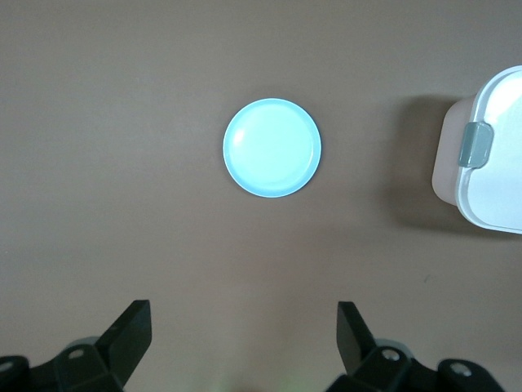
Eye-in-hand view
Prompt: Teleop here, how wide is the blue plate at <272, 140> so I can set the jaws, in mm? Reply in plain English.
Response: The real width of the blue plate at <272, 140> is roughly 185 millimeters.

